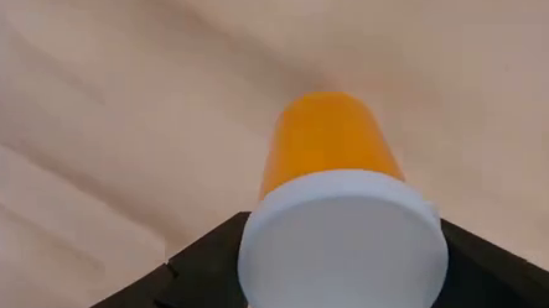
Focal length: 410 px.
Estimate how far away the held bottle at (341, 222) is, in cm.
8.7
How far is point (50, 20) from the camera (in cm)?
23.0
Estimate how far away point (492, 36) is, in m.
0.191
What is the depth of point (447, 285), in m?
0.087
